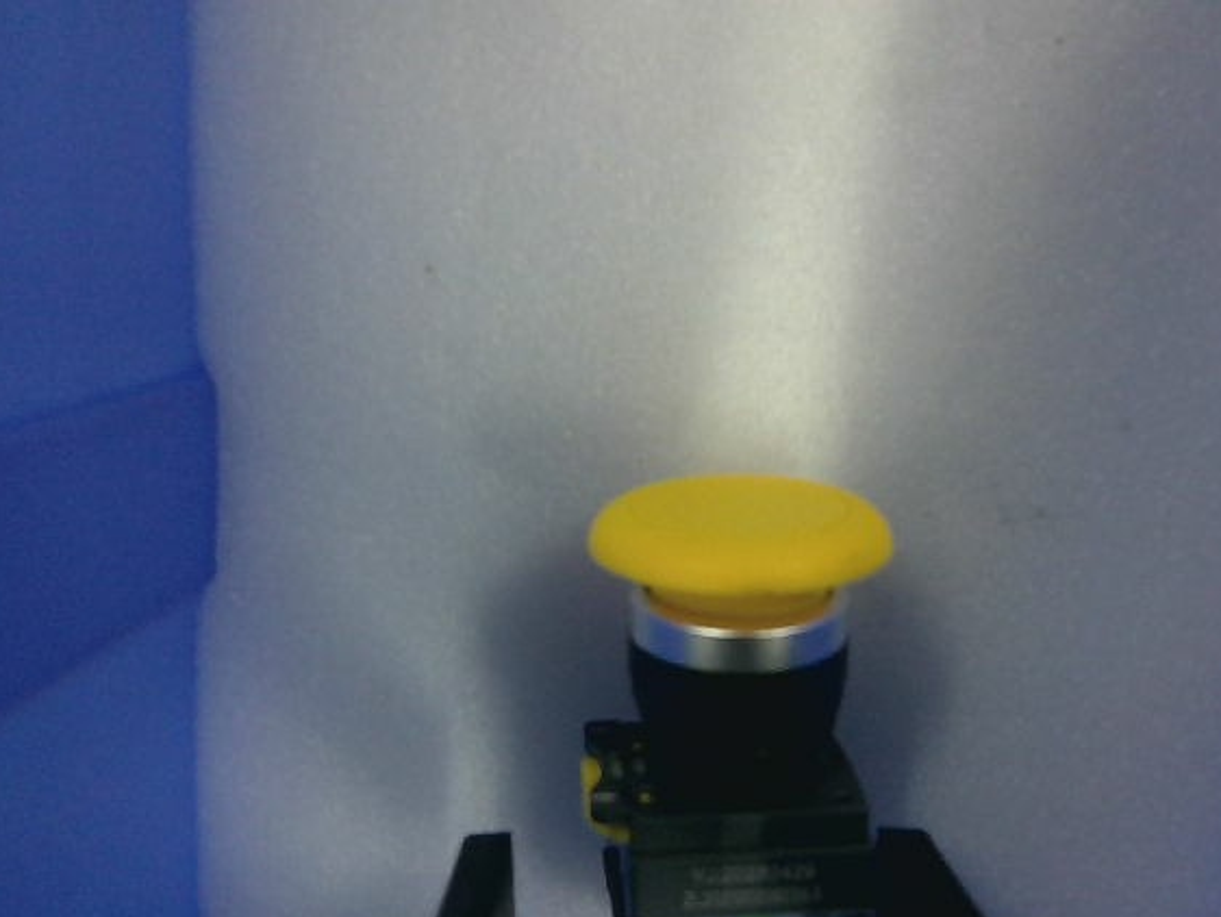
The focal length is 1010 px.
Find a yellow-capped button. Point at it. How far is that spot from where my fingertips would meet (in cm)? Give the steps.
Where the fingertips would meet: pixel (693, 885), depth ~ 16.0 cm
Yellow-capped button: pixel (728, 548), depth ~ 13.4 cm
Forward = object depth - fingertip depth = 13.4 - 16.0 = -2.6 cm
Right of the fingertips ~ 0.3 cm
Down from the fingertips ~ -5.4 cm
Straight-line distance = sqrt(forward**2 + right**2 + down**2) = sqrt((-2.6)**2 + 0.3**2 + (-5.4)**2) = 6.0 cm
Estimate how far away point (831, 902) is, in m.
0.139
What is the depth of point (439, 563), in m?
0.163
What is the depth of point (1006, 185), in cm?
14.4
